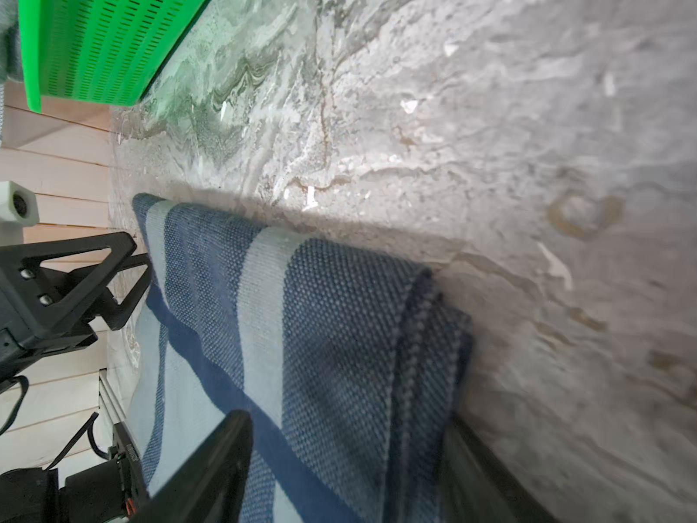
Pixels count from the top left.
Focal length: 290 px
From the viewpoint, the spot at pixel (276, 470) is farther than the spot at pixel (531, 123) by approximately 3.9 centimeters.
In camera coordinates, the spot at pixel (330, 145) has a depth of 13.4 centimeters.
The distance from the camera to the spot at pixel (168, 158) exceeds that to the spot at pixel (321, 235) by 15.7 centimeters.
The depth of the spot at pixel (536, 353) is 8.0 centimeters.
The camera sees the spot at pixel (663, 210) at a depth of 6.4 centimeters.
